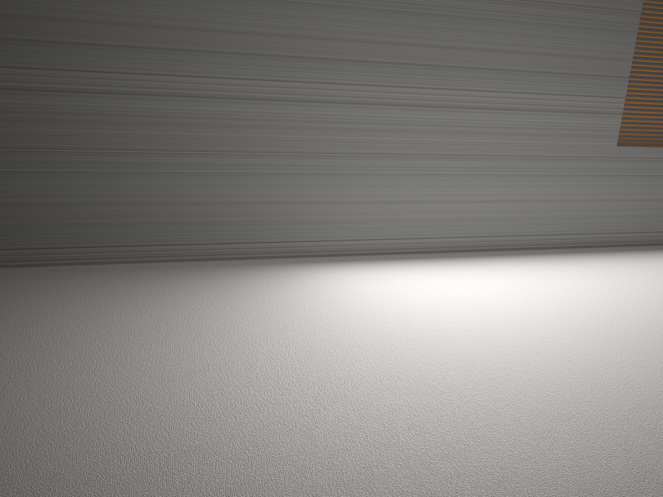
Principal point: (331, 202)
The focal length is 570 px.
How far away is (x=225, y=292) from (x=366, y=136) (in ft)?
3.69

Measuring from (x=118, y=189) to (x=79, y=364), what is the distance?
1.07 meters

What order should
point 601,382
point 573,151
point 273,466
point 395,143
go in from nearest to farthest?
point 273,466, point 601,382, point 395,143, point 573,151

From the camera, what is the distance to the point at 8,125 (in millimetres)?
2649

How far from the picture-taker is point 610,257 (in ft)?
11.6

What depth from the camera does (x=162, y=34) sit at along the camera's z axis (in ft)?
8.93

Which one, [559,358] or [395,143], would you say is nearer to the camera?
[559,358]

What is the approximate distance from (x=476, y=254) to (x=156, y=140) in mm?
1949

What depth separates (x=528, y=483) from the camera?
156 cm

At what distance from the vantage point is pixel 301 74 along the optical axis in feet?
9.65

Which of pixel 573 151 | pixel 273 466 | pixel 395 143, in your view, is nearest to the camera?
pixel 273 466

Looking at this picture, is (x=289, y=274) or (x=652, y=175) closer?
(x=289, y=274)

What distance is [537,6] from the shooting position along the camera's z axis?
3185 millimetres

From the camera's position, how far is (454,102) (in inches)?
126

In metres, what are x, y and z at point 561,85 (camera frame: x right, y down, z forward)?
(1.35, -0.69, 3.35)

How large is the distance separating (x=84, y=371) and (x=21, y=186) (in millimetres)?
1187

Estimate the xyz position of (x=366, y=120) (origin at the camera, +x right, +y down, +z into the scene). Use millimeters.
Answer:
(191, -447, 3095)

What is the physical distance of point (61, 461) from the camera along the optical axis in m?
1.54

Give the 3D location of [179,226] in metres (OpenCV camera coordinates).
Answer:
(-0.79, 0.13, 2.98)

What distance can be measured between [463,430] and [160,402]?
3.14 feet

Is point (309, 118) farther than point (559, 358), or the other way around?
point (309, 118)

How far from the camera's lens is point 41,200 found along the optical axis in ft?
9.09

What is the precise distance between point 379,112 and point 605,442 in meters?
1.91
